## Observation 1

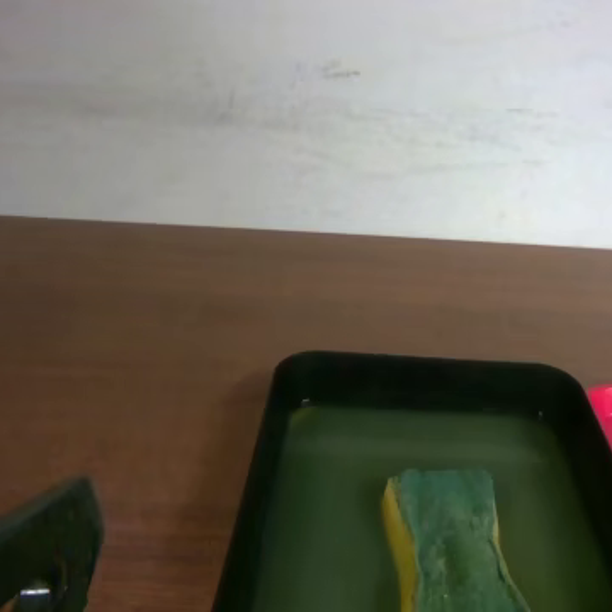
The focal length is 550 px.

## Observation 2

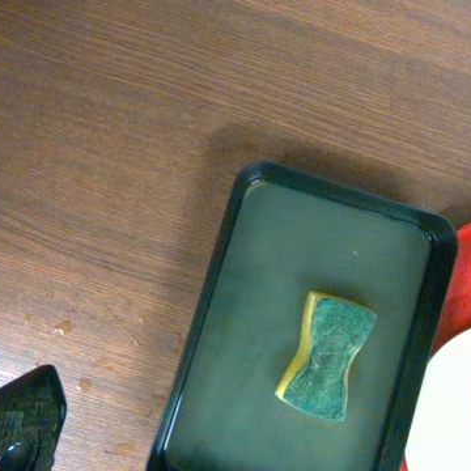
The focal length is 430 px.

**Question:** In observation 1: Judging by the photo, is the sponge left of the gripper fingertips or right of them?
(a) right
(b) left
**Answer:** a

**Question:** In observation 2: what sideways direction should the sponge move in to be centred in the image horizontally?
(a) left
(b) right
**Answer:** a

